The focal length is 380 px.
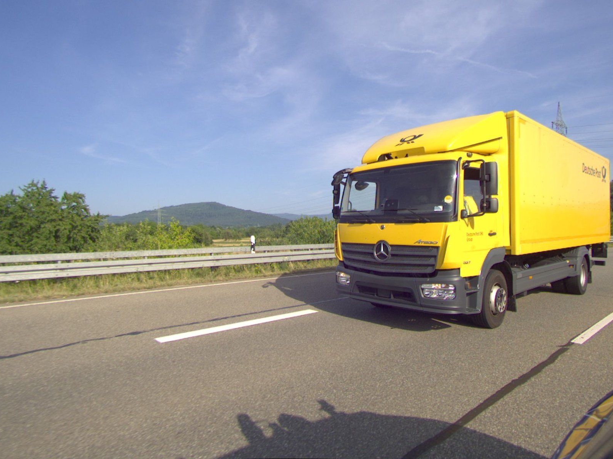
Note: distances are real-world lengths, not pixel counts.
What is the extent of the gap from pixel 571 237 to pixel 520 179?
111 inches

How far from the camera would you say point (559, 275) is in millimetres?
7764

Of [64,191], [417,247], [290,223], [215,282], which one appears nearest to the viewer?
[417,247]

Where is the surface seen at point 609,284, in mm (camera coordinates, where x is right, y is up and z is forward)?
(7858, -1380, 10234)

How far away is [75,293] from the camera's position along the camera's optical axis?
27.1 feet

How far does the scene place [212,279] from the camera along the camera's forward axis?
10584mm

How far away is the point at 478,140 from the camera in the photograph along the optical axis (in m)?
5.83

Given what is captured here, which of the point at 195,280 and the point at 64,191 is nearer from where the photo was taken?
the point at 195,280

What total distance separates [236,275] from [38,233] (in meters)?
37.2

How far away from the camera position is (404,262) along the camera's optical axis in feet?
19.4

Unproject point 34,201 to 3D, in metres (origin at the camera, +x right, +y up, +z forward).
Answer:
(-25.81, 2.53, 35.01)

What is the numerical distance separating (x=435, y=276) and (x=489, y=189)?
137 cm

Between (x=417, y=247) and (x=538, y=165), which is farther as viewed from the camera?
(x=538, y=165)

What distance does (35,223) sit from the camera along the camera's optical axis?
126 ft

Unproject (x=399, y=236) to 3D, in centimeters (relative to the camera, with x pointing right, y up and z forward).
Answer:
(144, -10, 595)

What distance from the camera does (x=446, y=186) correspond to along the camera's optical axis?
7026 mm

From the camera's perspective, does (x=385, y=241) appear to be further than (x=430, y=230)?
Yes

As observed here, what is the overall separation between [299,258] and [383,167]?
7704 mm

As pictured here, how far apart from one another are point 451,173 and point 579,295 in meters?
4.45

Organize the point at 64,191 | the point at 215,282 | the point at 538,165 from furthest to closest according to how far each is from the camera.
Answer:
the point at 64,191, the point at 215,282, the point at 538,165

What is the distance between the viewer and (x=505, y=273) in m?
6.10

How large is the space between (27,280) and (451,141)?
29.4 feet

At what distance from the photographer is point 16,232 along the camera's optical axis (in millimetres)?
35340
